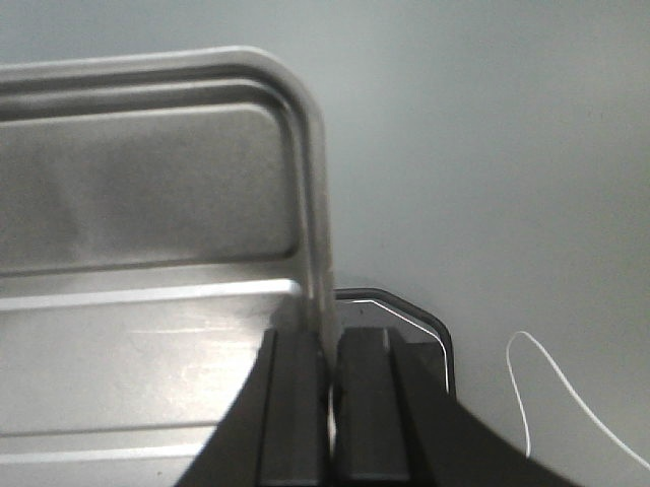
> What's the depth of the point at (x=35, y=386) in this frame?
14.0cm
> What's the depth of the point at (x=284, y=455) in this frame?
8.0cm
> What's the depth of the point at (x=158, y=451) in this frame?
15.7cm
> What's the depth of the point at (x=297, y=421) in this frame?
8.8cm
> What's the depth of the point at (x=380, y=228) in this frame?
103.3cm
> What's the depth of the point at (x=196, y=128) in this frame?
12.8cm
